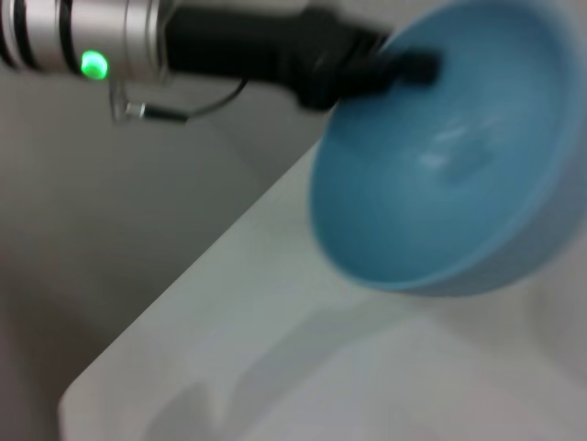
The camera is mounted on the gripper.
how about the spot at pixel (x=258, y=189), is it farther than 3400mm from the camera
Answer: No.
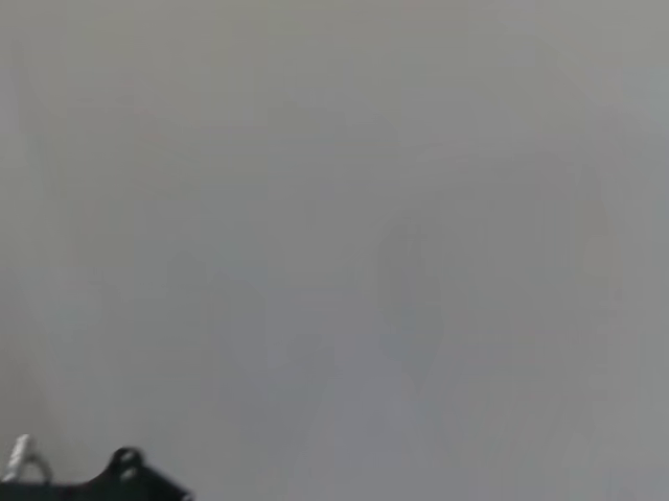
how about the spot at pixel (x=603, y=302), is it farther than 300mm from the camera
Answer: Yes.
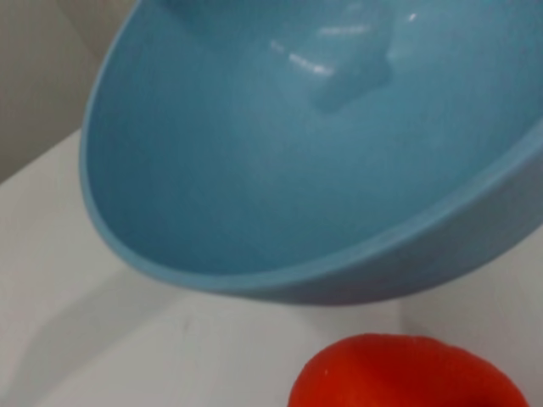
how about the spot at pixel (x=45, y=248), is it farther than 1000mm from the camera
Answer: No.
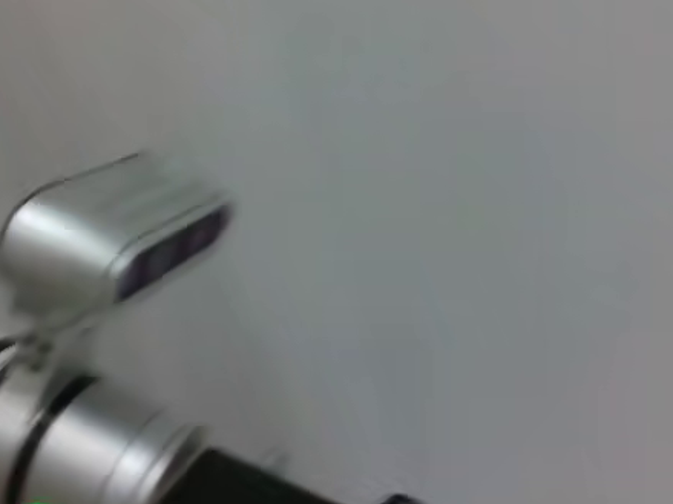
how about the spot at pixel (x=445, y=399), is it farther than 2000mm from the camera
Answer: No.
